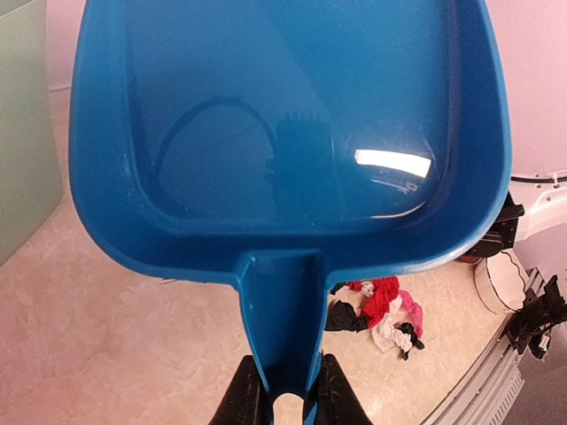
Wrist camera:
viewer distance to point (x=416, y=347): 15 inches
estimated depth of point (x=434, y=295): 18 inches
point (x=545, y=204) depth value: 12 inches
